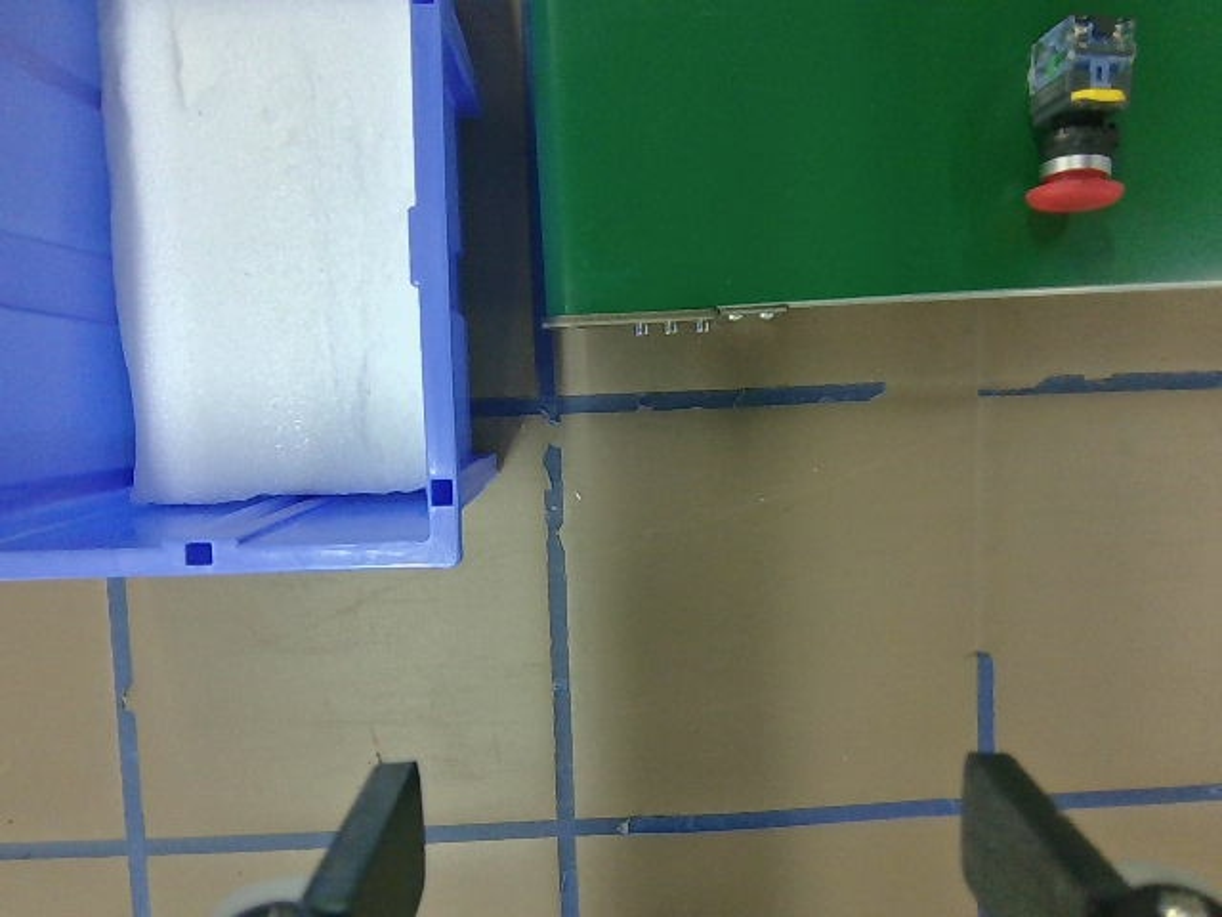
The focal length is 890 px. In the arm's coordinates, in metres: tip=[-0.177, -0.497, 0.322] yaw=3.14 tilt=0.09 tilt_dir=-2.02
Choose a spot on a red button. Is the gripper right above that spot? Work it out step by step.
Red button: pixel (1074, 117)
Spot straight below the gripper: (620, 548)
Offset right in the image: about 0.196 m
Offset up in the image: about 0.194 m
Image right, in the arm's axes = (cos(yaw), sin(yaw)) = (cos(3.14), sin(3.14)) = (-1.000, 0.002)
Image up, in the arm's axes = (-sin(yaw), cos(yaw)) = (-0.002, -1.000)
Move = offset right * image right + offset up * image up = 0.196 * (-1.000, 0.002) + 0.194 * (-0.002, -1.000) = (-0.196, -0.194) m
Goal = tip + move = (-0.177, -0.497) + (-0.196, -0.194) = (-0.373, -0.691) m
Length of the move = sqrt((-0.196)^2 + (-0.194)^2) = 0.276 m
Lined up (within 0.02 m)? 0.276 >= 0.02, so no
